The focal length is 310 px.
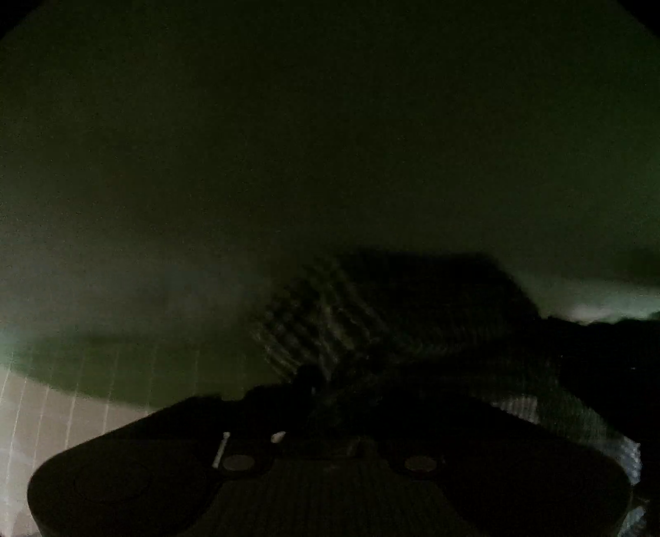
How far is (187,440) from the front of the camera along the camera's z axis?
2.56 inches

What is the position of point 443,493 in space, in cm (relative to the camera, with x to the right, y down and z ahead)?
(2.1, 3.8, 4.9)

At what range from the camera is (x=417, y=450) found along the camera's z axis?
2.49 inches

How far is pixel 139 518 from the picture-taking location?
37mm

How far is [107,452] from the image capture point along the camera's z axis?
5.2cm

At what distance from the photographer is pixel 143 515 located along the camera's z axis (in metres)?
0.04

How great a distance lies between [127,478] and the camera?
0.151 ft

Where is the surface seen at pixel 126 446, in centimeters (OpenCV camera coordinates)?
(-5.0, 3.5, 5.6)

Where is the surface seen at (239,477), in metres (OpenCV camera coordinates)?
(-0.020, 0.038, 0.056)

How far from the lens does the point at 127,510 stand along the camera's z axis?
37 mm

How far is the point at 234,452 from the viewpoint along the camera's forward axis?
64 millimetres

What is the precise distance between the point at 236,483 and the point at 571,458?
0.251 ft

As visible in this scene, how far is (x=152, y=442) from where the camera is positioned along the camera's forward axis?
6.0 cm
